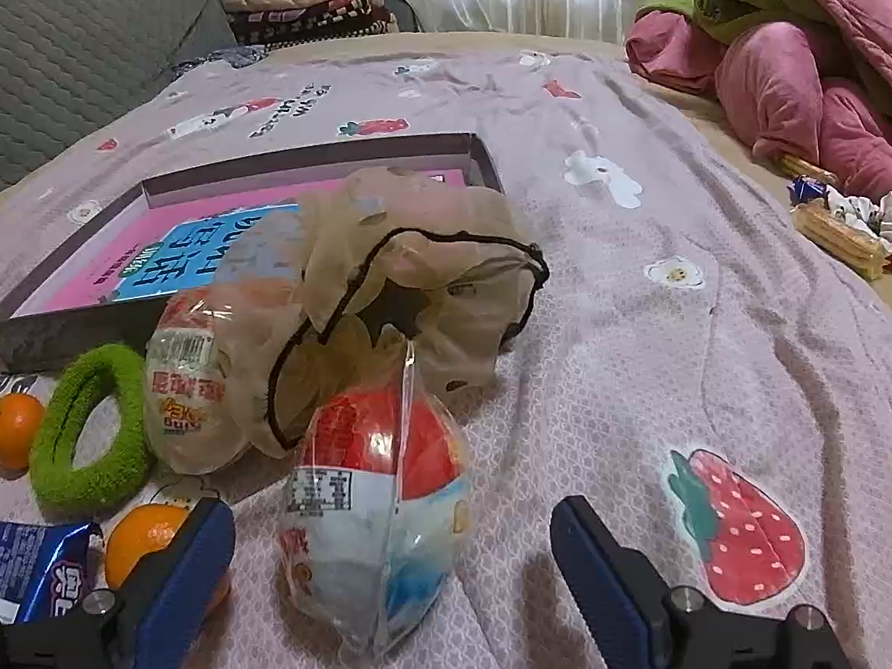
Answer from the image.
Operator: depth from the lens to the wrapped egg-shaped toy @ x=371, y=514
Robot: It's about 100 mm away.
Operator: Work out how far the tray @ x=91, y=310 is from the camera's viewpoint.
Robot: Estimated at 190 mm.
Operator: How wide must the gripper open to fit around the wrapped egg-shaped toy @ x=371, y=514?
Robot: Roughly 46 mm.
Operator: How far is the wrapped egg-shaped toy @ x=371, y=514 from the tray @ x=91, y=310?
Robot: Just about 176 mm.
